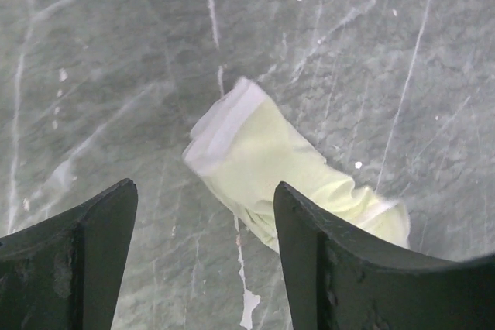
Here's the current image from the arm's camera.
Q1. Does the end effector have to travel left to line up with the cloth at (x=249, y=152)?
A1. No

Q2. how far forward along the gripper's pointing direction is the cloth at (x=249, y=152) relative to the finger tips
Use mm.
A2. 67 mm

